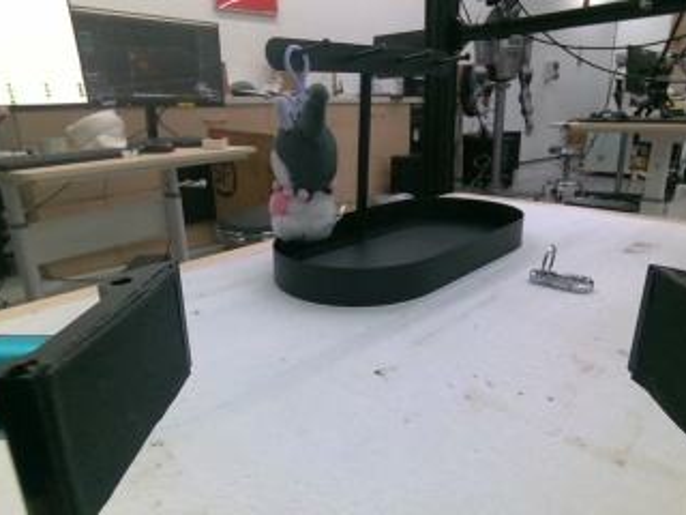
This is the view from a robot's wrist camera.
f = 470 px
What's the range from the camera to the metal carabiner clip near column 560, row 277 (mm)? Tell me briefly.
The camera is 362 millimeters from the metal carabiner clip near column 560, row 277.
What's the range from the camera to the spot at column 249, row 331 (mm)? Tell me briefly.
The camera is 305 millimeters from the spot at column 249, row 331.
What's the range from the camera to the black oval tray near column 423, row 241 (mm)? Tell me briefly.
The camera is 493 millimeters from the black oval tray near column 423, row 241.
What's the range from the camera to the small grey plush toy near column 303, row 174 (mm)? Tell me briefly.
The camera is 381 millimeters from the small grey plush toy near column 303, row 174.
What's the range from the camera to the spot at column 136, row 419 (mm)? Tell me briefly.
The camera is 74 millimeters from the spot at column 136, row 419.
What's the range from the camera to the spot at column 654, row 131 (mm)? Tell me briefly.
The camera is 1814 millimeters from the spot at column 654, row 131.
